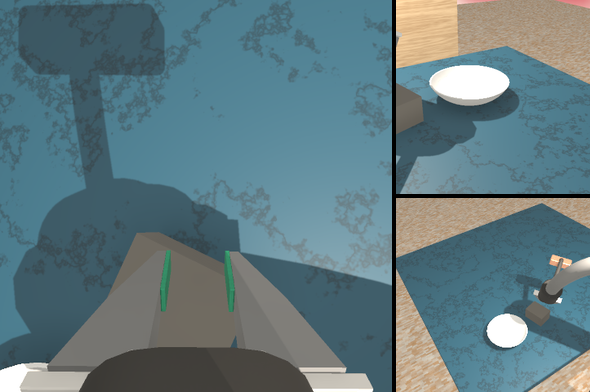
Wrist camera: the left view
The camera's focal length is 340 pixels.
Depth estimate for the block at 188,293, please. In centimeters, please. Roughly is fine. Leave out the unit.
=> 20
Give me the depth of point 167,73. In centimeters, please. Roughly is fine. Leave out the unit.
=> 26
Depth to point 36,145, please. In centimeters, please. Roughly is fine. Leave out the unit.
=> 27
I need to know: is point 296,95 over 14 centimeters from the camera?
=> yes
